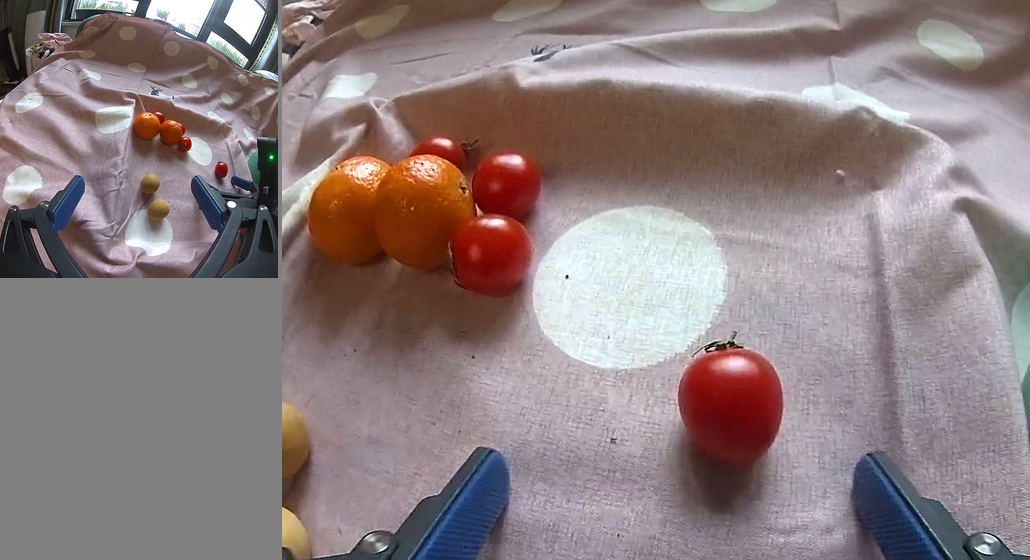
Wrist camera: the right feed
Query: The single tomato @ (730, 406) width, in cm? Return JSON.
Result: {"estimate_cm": 3}
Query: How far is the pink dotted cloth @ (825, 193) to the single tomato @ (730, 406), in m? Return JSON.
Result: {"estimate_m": 0.10}
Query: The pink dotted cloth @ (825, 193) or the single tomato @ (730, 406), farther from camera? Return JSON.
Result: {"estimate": "pink dotted cloth"}
